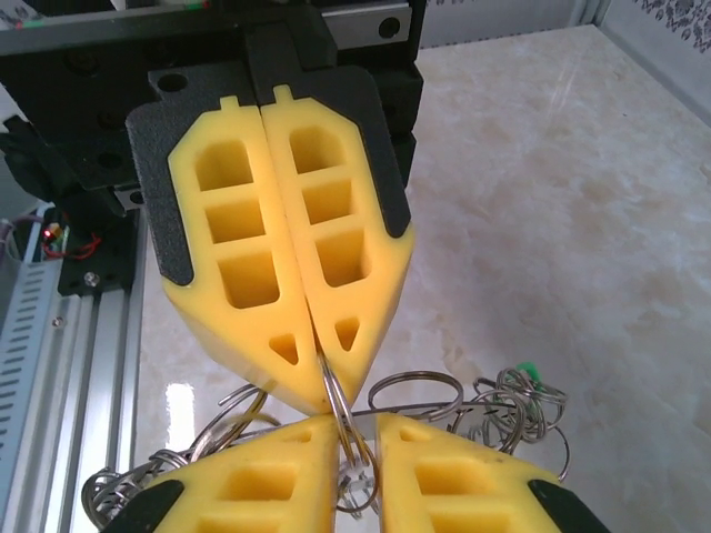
The estimated depth of the surface at (38, 422) from the camera is 14.1 inches.
The camera sees the surface at (131, 438) at a depth of 13.8 inches.
Of the surface at (621, 494) and the surface at (551, 131), the more remote from the camera is the surface at (551, 131).
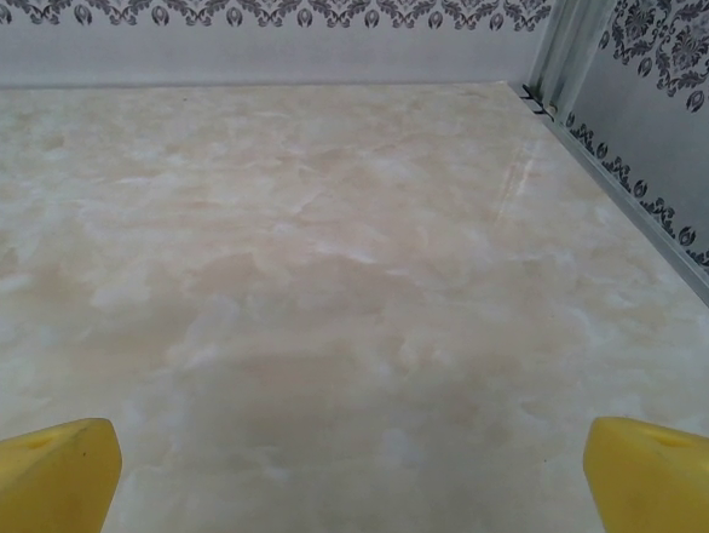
The estimated depth of the surface at (59, 391) from the camera is 7.6 inches.
The camera sees the surface at (630, 183) at a depth of 16.1 inches.
Of the surface at (359, 281) and the surface at (209, 79), the more remote from the camera is the surface at (209, 79).
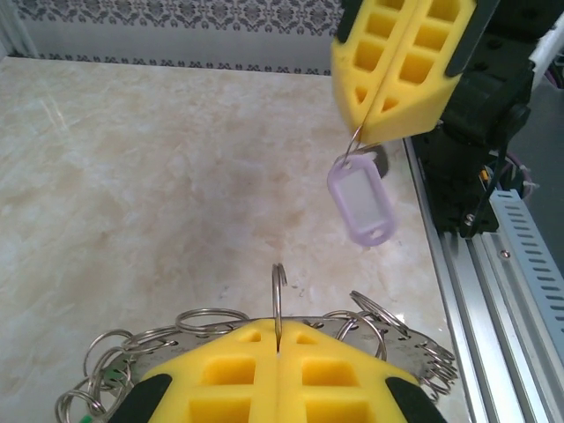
The estimated depth of the surface at (460, 199) from the camera is 16.2 inches.
The camera sees the surface at (144, 26) at a depth of 25.8 inches.
Of the surface at (396, 28) and the surface at (552, 207), the more remote from the camera is the surface at (552, 207).
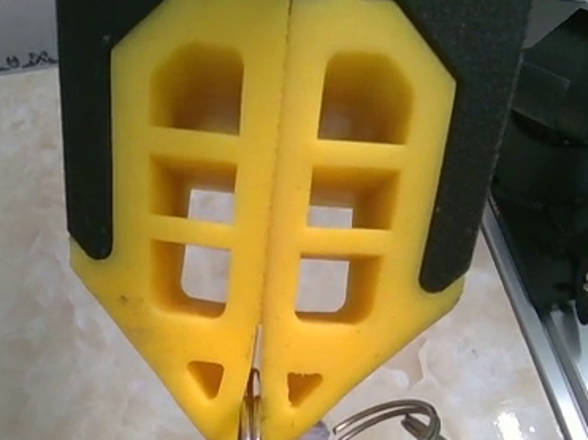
The estimated depth of the surface at (78, 379) from the camera is 14.7 inches.
The camera sees the surface at (13, 428) at a depth of 13.9 inches.
Of the surface at (544, 339) and the surface at (76, 51), the more remote from the camera is the surface at (544, 339).
